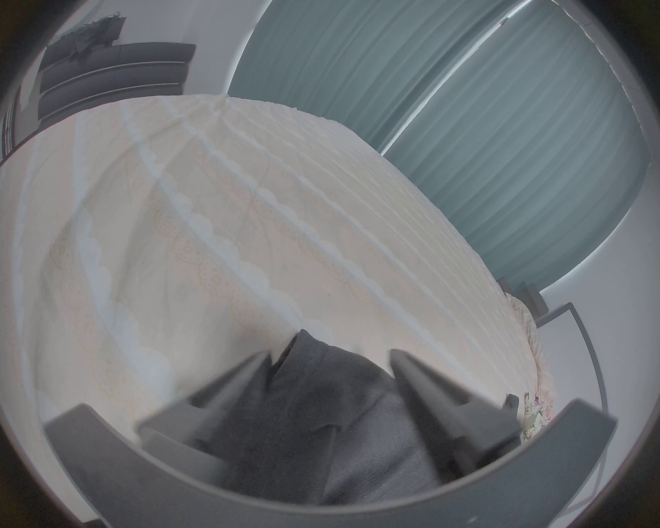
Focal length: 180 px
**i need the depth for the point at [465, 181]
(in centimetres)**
About 92.2 cm from the camera.

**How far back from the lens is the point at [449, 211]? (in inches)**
It's 42.2 in away.

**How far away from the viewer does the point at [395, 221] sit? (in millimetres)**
312 mm or so.

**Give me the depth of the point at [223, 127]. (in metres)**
Around 0.198 m.

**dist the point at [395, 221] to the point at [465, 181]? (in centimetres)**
Just about 107.9 cm.

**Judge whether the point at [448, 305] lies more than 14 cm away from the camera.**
Yes

